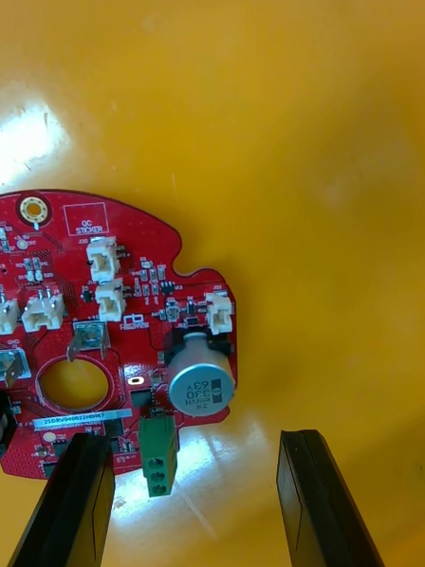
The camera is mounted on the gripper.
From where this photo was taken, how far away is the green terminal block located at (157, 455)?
~10.1 cm
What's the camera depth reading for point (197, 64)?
~9.1 cm
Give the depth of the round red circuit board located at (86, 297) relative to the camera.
~9.1 cm
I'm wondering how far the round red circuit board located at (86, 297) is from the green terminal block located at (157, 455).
~4.7 cm
